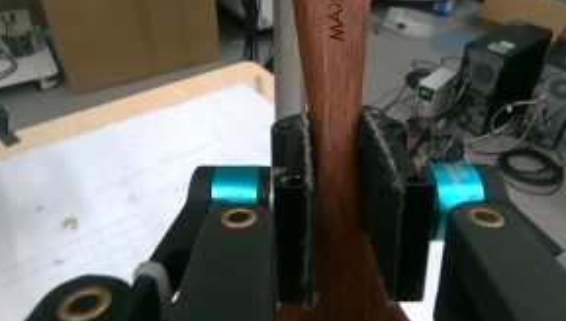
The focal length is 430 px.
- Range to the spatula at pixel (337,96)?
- About 9.9 cm from the camera.
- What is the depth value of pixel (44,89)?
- Depth: 201.1 cm.
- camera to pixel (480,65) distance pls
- Roughly 158.0 cm.
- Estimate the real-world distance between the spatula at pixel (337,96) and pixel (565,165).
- About 179.7 cm apart.
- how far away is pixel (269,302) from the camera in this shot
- Maybe 5.3 cm.
